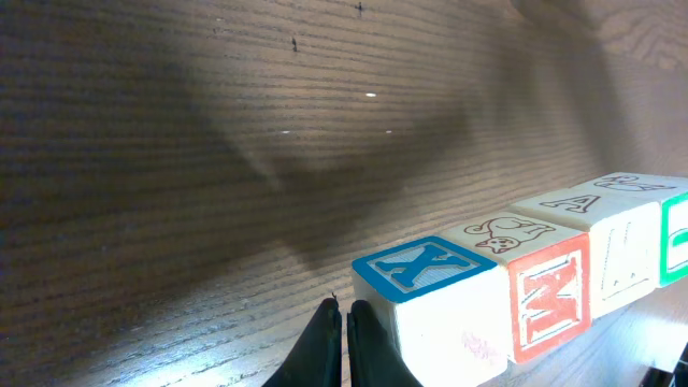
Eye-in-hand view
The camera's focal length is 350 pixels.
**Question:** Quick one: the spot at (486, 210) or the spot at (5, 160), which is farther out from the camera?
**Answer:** spot at (486, 210)

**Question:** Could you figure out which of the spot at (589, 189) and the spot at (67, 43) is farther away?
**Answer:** spot at (589, 189)

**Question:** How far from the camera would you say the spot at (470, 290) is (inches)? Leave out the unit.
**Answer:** 3.3

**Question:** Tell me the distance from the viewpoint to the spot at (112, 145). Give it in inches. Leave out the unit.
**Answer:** 3.6

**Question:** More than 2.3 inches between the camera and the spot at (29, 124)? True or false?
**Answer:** True.

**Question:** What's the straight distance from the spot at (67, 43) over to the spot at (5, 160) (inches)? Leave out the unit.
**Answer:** 1.2

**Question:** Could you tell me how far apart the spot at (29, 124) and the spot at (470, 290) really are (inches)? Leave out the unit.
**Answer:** 4.4

